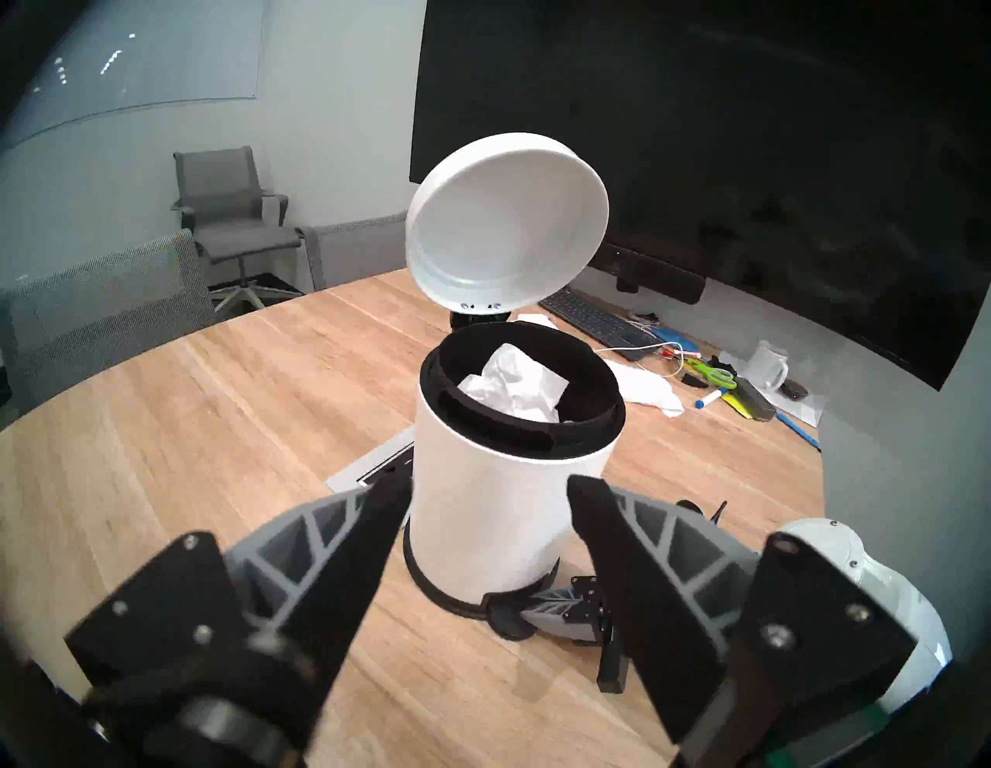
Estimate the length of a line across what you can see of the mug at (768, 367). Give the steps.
Actual span ~ 9.7 cm
Opposite edges: (751, 356), (785, 378)
Span in pixels = sqrt((785 - 751)**2 + (378 - 356)**2) = 40 px
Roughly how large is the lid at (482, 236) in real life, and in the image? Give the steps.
Actual span ~ 16.7 cm
Opposite edges: (417, 282), (587, 164)
Span in pixels = sqrt((587 - 417)**2 + (282 - 164)**2) = 207 px
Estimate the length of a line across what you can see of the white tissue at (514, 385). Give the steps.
Actual span ~ 7.6 cm
Opposite edges: (484, 366), (557, 414)
Span in pixels = sqrt((557 - 484)**2 + (414 - 366)**2) = 87 px
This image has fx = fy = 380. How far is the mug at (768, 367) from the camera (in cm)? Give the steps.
Depth = focal length * actual span / span in pixels = 380 * 9.7 / 40 = 92.1 cm
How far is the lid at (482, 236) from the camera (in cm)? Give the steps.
Depth = focal length * actual span / span in pixels = 380 * 16.7 / 207 = 30.7 cm
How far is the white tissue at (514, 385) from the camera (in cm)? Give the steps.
Depth = focal length * actual span / span in pixels = 380 * 7.6 / 87 = 33.2 cm
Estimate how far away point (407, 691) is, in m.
0.30
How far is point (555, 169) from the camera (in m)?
0.28
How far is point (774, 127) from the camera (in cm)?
65.9
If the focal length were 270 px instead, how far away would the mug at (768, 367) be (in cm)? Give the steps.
Depth = focal length * actual span / span in pixels = 270 * 9.7 / 40 = 65.5 cm
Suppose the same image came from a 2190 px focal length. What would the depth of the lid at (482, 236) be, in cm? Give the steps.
Depth = focal length * actual span / span in pixels = 2190 * 16.7 / 207 = 176.7 cm
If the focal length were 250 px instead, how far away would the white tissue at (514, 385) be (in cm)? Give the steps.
Depth = focal length * actual span / span in pixels = 250 * 7.6 / 87 = 21.8 cm
